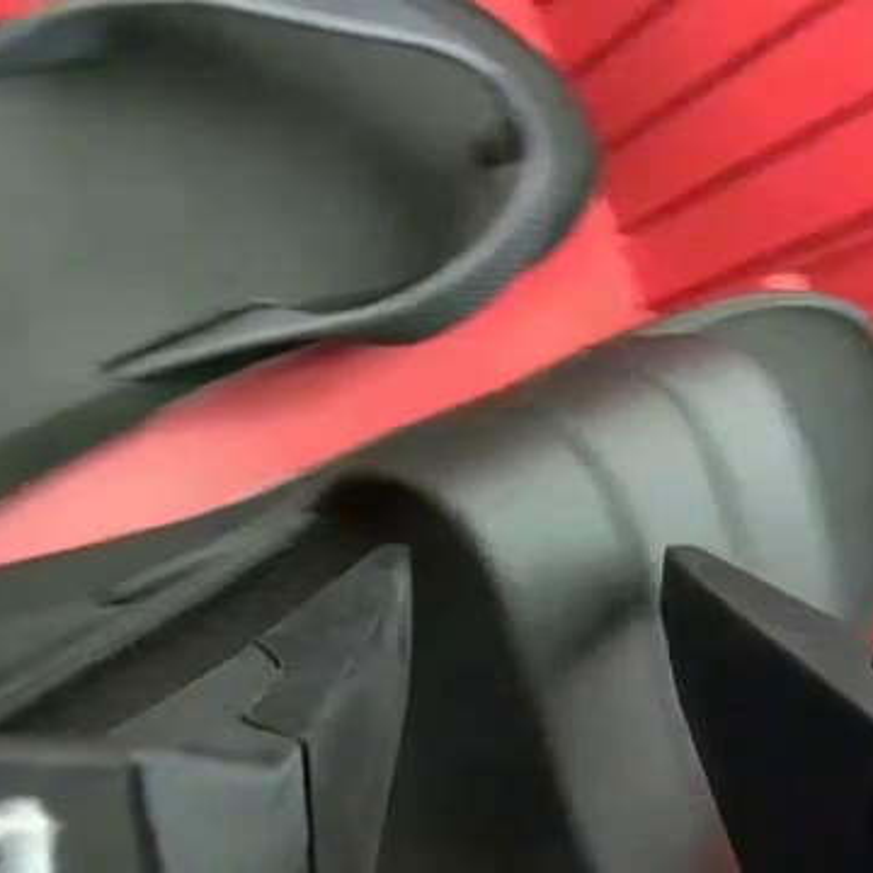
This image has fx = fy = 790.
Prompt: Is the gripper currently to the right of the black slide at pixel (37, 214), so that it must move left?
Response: Yes.

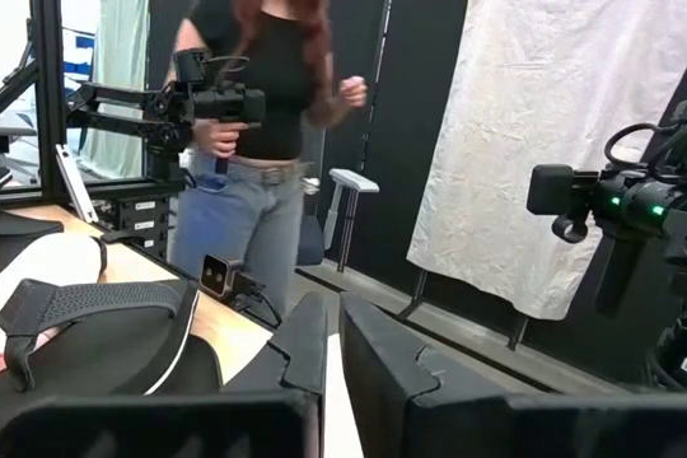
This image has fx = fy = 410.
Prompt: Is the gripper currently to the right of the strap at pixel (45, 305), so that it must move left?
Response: Yes.

